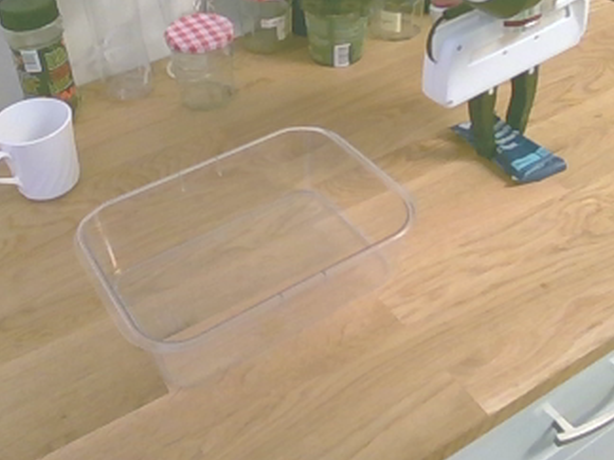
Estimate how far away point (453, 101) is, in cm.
71.0
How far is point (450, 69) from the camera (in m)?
0.688
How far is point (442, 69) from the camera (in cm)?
69.0
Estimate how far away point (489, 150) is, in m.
0.786
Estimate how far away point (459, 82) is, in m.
0.702
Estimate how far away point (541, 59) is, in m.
0.754
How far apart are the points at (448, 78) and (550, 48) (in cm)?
14.0
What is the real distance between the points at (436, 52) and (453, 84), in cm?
3.6
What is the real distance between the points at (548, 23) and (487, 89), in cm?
8.9
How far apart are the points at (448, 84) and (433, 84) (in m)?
0.017
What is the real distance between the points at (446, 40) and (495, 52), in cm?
6.3
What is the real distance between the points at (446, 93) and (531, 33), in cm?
11.5
